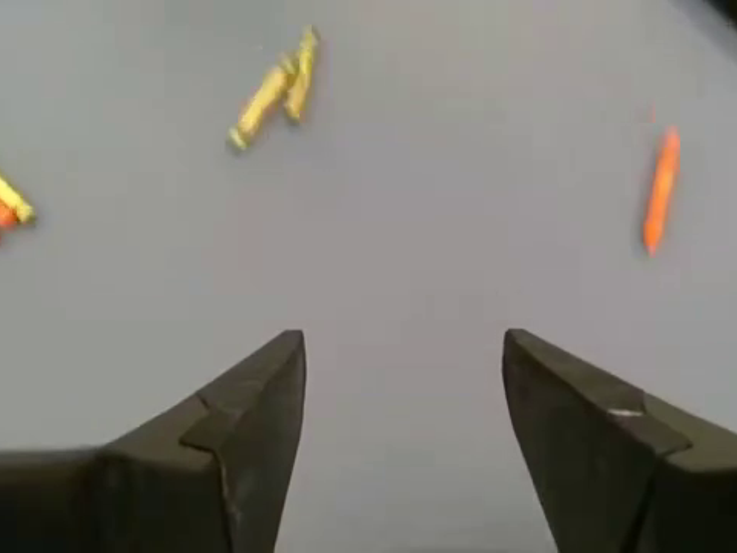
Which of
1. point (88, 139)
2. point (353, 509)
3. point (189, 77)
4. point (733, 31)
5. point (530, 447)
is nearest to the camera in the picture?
point (530, 447)

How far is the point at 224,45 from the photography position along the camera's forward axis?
1.159ft

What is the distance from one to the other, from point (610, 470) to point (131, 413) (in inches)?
8.85

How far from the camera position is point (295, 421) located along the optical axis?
0.095 meters

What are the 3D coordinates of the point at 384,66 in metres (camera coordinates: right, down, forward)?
(0.011, -0.148, 0.353)

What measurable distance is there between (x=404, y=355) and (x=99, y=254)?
0.578 feet

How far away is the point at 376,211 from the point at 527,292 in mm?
97

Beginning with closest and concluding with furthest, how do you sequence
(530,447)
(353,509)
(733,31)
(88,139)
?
(530,447)
(353,509)
(88,139)
(733,31)

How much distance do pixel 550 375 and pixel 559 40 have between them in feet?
1.205

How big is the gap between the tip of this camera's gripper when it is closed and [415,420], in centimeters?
14.5

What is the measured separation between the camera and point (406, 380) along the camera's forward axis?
25.3 centimetres

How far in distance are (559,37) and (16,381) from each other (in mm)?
416

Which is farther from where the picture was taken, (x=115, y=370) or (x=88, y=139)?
(x=88, y=139)

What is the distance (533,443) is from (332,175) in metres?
0.238

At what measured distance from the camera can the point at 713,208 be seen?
314mm

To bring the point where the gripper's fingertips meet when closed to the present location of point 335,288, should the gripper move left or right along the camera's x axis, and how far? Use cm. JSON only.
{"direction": "left", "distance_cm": 2.7}

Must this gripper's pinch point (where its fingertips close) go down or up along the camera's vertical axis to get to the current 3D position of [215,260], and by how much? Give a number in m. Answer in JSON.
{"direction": "up", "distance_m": 0.027}

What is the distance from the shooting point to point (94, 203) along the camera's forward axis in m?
0.287

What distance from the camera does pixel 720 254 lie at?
0.299 meters

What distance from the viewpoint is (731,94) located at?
1.186ft

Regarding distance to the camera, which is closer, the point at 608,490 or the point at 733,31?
the point at 608,490

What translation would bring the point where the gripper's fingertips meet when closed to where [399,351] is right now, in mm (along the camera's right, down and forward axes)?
(7, 20, 150)

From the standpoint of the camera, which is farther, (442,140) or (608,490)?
(442,140)

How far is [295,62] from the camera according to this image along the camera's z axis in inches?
13.62

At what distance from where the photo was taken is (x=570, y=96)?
1.153 feet

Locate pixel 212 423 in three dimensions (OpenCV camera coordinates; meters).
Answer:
(-0.021, 0.020, 0.067)

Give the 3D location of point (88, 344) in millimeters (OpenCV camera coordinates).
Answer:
(-142, 35, 250)
